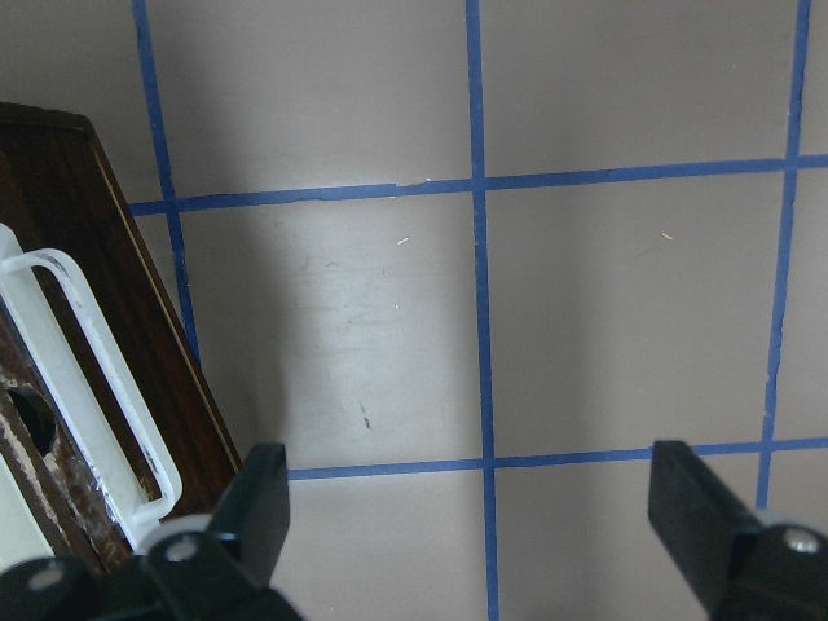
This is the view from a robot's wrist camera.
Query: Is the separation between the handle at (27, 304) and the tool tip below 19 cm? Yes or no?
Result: No.
